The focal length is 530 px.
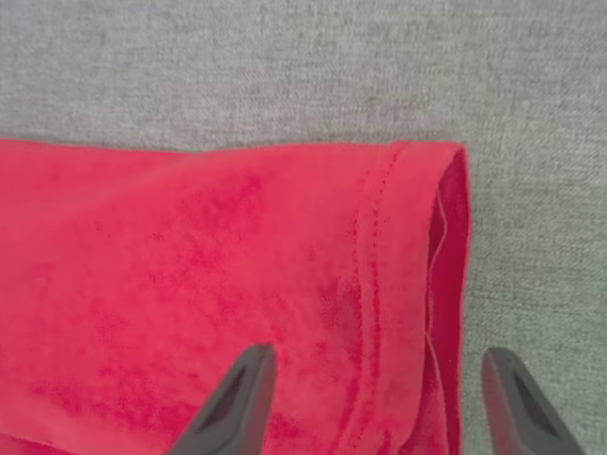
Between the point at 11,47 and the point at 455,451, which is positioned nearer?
the point at 455,451

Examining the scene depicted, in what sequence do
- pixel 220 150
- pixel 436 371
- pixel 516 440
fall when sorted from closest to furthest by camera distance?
pixel 516 440
pixel 436 371
pixel 220 150

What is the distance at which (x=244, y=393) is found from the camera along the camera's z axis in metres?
0.089

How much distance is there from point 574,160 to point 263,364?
0.090 metres

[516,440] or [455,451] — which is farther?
[455,451]

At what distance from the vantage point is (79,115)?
179mm

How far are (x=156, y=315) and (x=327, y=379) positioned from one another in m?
0.052

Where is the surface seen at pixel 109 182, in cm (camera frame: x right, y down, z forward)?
(-5.4, -1.2, 15.6)

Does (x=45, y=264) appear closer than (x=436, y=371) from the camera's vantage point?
No

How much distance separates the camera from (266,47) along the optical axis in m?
0.156

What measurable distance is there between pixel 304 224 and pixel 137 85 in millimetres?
83

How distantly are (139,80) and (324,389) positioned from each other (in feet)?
0.360

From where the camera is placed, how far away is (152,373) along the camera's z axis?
15.0 cm

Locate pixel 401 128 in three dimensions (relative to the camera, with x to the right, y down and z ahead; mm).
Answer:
(26, -26, 140)

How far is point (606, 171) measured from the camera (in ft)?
0.399

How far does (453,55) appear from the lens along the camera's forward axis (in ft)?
0.449

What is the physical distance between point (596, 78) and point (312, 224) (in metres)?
0.079

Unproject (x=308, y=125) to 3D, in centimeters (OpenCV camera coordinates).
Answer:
(0.2, -2.8, 15.0)

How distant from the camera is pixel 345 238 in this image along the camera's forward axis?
0.384 ft

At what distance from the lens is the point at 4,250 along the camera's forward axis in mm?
166

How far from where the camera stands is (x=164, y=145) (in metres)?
0.166

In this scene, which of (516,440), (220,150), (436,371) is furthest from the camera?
(220,150)

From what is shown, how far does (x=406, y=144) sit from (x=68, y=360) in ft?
0.384
